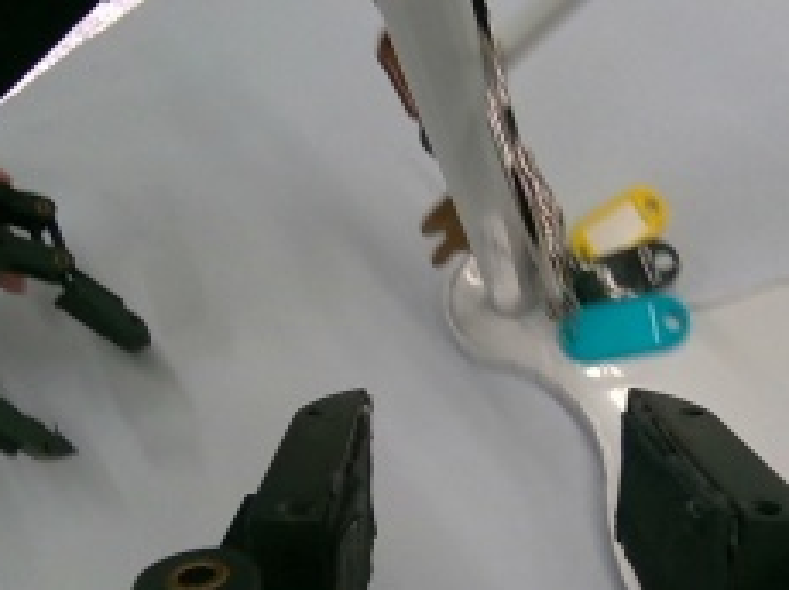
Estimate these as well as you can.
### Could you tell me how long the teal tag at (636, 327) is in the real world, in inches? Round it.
2 in

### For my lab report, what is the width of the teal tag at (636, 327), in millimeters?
22 mm

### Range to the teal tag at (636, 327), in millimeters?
279 mm

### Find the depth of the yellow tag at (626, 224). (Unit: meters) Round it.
0.31 m

